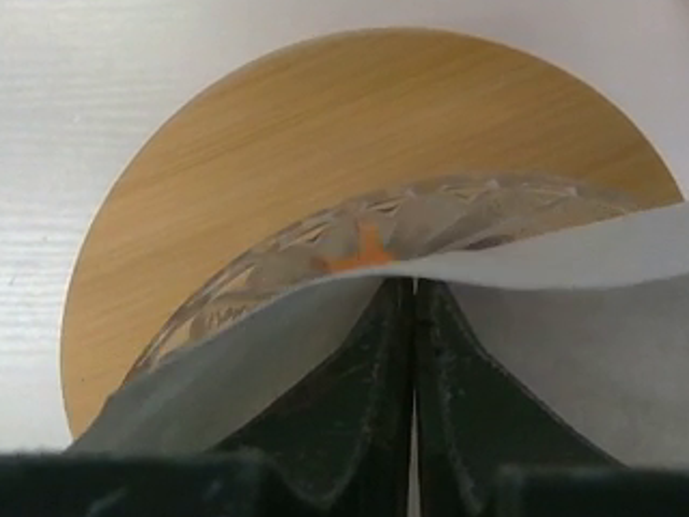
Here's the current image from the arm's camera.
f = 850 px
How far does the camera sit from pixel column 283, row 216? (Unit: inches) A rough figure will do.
6 in
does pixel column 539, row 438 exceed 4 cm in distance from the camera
yes
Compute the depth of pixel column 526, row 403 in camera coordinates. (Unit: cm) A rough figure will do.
9 cm
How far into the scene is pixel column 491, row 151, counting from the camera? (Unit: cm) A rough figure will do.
15 cm
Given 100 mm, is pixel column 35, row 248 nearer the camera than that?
no
